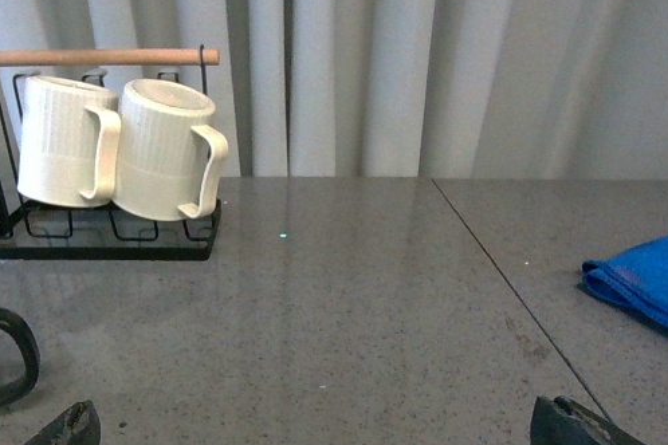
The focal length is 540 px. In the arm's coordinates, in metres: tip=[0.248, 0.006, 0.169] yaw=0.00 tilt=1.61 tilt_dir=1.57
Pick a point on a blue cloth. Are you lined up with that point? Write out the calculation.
Blue cloth: at (640, 279)
Spot straight below the gripper: below the picture
Error right in the picture ≈ 0.291 m
Error up in the picture ≈ 0.299 m
Picture right, in the arm's axes = (cos(yaw), sin(yaw)) = (cos(0.00), sin(0.00)) = (1.000, 0.000)
Picture up, in the arm's axes = (-sin(yaw), cos(yaw)) = (0.000, 1.000)
Move = error right · picture right + error up · picture up = 0.291 · (1.000, 0.000) + 0.299 · (0.000, 1.000) = (0.291, 0.299) m
New position = tip + move = (0.248, 0.006) + (0.291, 0.299) = (0.539, 0.305) m
Distance to move = √(0.291² + 0.299²) = 0.417 m
Lined up (within 0.02 m)? 0.417 ≥ 0.02, so no
